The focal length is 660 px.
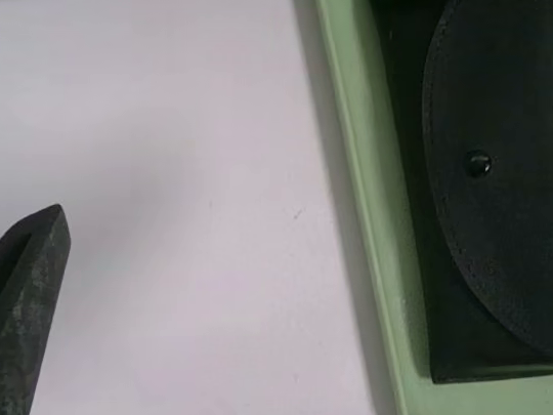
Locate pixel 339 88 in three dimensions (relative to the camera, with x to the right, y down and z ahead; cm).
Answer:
(2.5, -4.7, 26.6)

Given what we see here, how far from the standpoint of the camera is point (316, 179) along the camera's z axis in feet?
0.88

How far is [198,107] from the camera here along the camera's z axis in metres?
0.27

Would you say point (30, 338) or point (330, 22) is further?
point (330, 22)

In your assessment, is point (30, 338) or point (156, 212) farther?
point (156, 212)

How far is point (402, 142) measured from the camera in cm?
26.1

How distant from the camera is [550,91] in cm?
24.5

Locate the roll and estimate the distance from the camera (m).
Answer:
(497, 165), 0.243 m

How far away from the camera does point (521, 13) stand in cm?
24.7

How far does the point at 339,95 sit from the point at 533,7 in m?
0.08

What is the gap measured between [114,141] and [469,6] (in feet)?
0.47

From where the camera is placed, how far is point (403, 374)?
262 mm

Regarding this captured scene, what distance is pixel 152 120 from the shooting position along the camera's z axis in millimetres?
263

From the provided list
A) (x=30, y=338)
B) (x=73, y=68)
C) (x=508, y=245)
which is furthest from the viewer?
(x=73, y=68)

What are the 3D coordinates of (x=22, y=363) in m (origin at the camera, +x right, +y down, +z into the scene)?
(-0.038, 0.023, 0.097)

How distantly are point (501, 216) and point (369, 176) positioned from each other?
5.5cm

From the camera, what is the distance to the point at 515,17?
24.7 cm

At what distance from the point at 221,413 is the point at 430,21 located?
6.68 inches
